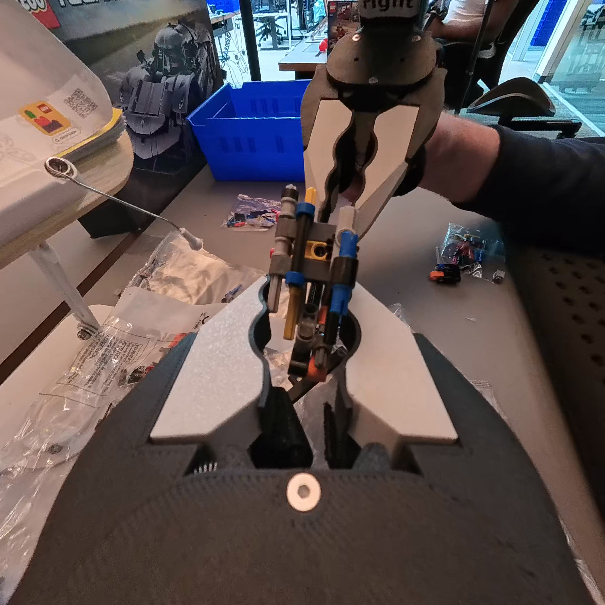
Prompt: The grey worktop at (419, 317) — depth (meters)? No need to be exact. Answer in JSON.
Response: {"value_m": 0.29}

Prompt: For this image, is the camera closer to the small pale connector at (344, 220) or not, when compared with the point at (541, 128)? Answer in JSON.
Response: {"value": true}

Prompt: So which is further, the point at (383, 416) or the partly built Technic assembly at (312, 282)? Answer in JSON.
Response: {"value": "partly built Technic assembly at (312, 282)"}

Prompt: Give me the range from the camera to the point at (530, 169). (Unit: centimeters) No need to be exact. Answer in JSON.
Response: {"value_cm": 26}

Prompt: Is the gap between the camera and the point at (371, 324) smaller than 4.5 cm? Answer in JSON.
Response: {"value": false}

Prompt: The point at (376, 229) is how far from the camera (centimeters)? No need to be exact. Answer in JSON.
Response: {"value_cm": 39}

